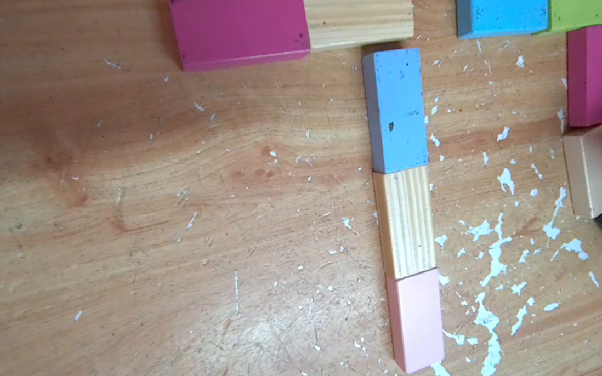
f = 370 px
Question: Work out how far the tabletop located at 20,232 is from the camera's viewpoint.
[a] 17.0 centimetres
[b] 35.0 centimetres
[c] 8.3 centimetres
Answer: a

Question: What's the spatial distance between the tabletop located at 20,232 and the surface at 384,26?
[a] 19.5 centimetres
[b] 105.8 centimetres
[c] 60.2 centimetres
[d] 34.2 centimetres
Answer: a

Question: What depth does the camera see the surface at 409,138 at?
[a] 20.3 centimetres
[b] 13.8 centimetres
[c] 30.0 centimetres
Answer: a

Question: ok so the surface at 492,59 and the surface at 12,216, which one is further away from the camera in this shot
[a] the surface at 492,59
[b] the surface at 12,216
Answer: a

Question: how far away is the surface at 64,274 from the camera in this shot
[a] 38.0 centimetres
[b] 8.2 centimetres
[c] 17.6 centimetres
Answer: c

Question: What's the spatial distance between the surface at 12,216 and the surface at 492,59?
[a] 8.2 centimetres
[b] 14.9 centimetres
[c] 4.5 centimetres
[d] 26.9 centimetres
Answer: d

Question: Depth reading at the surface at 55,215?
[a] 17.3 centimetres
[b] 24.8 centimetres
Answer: a

